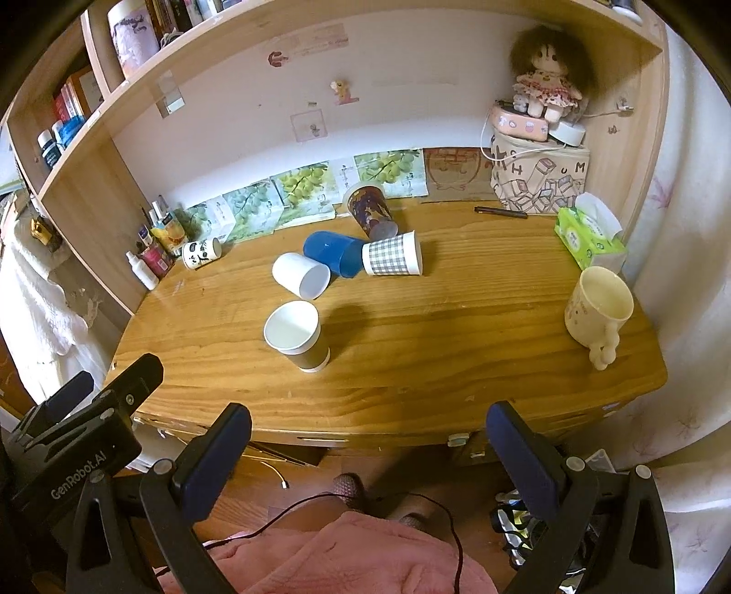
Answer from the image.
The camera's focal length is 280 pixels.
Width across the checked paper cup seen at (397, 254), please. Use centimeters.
5.7 centimeters.
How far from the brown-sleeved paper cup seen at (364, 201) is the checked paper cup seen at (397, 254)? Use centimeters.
15.7 centimeters.
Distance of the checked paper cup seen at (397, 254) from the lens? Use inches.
16.2 inches.
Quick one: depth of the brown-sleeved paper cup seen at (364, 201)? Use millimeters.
493 millimeters.
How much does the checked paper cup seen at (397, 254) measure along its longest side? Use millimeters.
91 millimeters.
